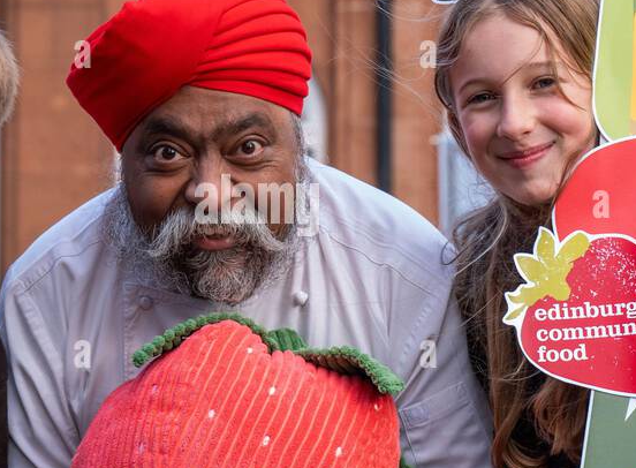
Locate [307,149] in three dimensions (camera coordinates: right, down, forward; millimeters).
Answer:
(-20, -154, 2953)

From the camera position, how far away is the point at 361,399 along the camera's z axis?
2.62 meters

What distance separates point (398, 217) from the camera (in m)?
2.92

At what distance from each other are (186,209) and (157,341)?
0.75 feet

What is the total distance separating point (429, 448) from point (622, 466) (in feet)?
1.08

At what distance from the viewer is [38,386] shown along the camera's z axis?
9.16 ft

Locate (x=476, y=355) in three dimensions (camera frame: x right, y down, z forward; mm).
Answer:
(271, 209, 2793)

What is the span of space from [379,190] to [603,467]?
713mm

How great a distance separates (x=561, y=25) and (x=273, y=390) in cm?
77

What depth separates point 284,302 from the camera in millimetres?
2828

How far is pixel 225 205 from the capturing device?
8.81 feet

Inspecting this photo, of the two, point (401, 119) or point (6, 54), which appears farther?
point (401, 119)

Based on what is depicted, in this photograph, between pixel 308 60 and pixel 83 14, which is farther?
pixel 83 14

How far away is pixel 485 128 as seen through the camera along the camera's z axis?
2721mm

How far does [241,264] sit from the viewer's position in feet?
9.00

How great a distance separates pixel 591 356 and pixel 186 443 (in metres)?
0.67

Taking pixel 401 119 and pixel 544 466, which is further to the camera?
pixel 401 119

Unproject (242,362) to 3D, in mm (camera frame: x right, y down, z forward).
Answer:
(-121, 206, 2594)

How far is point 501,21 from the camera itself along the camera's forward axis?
8.90 ft

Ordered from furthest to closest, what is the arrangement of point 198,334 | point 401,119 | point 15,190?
point 15,190 → point 401,119 → point 198,334

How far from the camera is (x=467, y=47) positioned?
8.97ft

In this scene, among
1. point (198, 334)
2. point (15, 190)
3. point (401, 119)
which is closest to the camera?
point (198, 334)

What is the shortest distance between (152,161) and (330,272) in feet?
1.24
